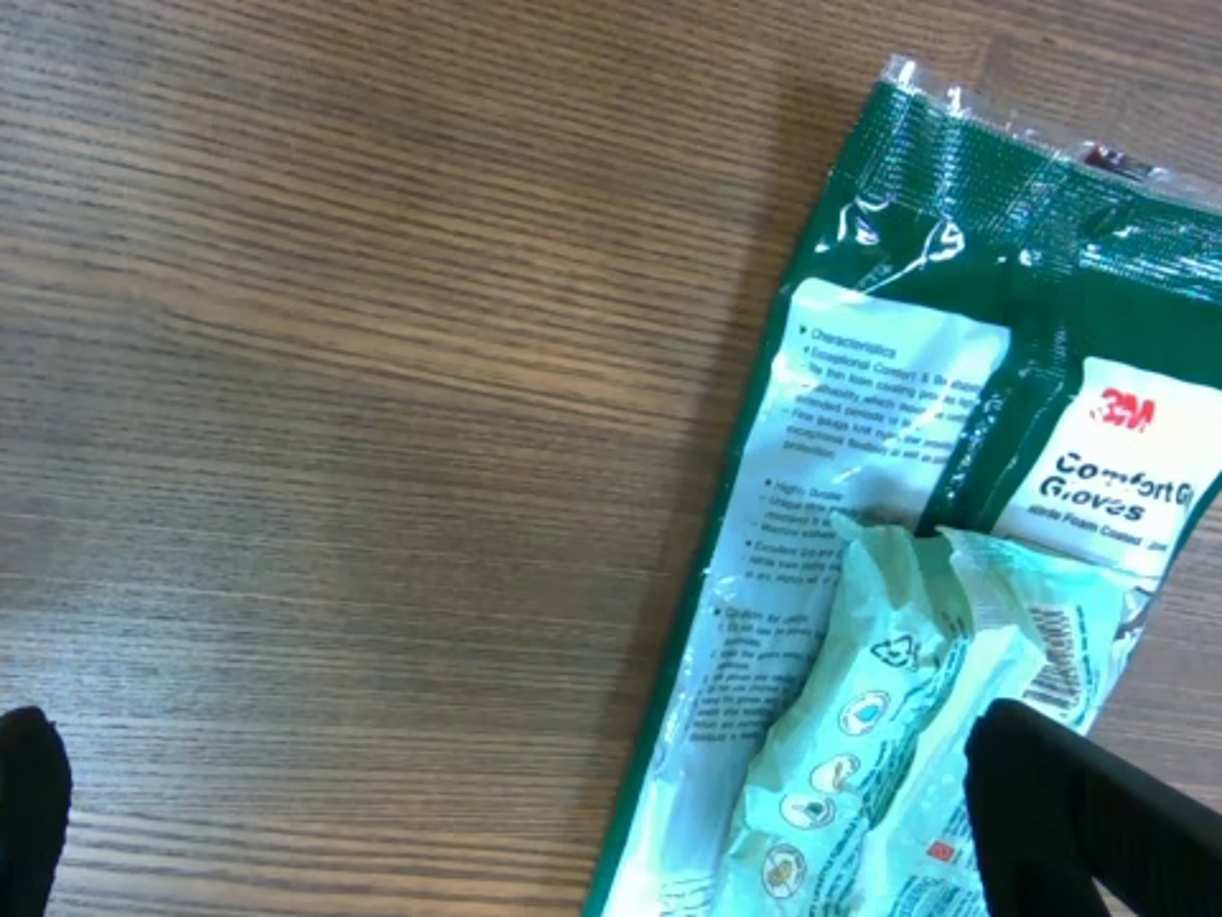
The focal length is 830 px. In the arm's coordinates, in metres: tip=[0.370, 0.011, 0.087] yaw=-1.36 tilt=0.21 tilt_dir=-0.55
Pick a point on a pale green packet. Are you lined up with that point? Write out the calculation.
Pale green packet: pixel (849, 841)
Going straight down, the gripper lands at: (470, 478)
Offset right in the picture ≈ 0.089 m
Offset up in the picture ≈ -0.087 m
Picture right, in the arm's axes = (cos(yaw), sin(yaw)) = (cos(-1.36), sin(-1.36)) = (0.209, -0.978)
Picture up, in the arm's axes = (-sin(yaw), cos(yaw)) = (0.978, 0.209)
Move = offset right × picture right + offset up × picture up = 0.089 × (0.209, -0.978) + (-0.087) × (0.978, 0.209) = (-0.066, -0.105) m
New position = tip + move = (0.370, 0.011) + (-0.066, -0.105) = (0.304, -0.094) m
Length of the move = √((-0.066)² + (-0.105)²) = 0.124 m
Lined up (within 0.02 m)? 0.124 ≥ 0.02, so no
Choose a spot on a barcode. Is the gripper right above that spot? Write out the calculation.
Barcode: pixel (1057, 686)
Going straight down, the gripper lands at: (470, 478)
Offset right in the picture ≈ 0.128 m
Offset up in the picture ≈ -0.042 m
Picture right, in the arm's axes = (cos(yaw), sin(yaw)) = (cos(-1.36), sin(-1.36)) = (0.209, -0.978)
Picture up, in the arm's axes = (-sin(yaw), cos(yaw)) = (0.978, 0.209)
Move = offset right × picture right + offset up × picture up = 0.128 × (0.209, -0.978) + (-0.042) × (0.978, 0.209) = (-0.014, -0.134) m
New position = tip + move = (0.370, 0.011) + (-0.014, -0.134) = (0.356, -0.123) m
Length of the move = √((-0.014)² + (-0.134)²) = 0.135 m
Lined up (within 0.02 m)? 0.135 ≥ 0.02, so no
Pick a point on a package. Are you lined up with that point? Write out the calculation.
Package: pixel (1047, 322)
Going straight down, the gripper lands at: (470, 478)
Offset right in the picture ≈ 0.129 m
Offset up in the picture ≈ 0.036 m
Picture right, in the arm's axes = (cos(yaw), sin(yaw)) = (cos(-1.36), sin(-1.36)) = (0.209, -0.978)
Picture up, in the arm's axes = (-sin(yaw), cos(yaw)) = (0.978, 0.209)
Move = offset right × picture right + offset up × picture up = 0.129 × (0.209, -0.978) + 0.036 × (0.978, 0.209) = (0.062, -0.119) m
New position = tip + move = (0.370, 0.011) + (0.062, -0.119) = (0.432, -0.108) m
Length of the move = √(0.062² + (-0.119)²) = 0.134 m
Lined up (within 0.02 m)? 0.134 ≥ 0.02, so no
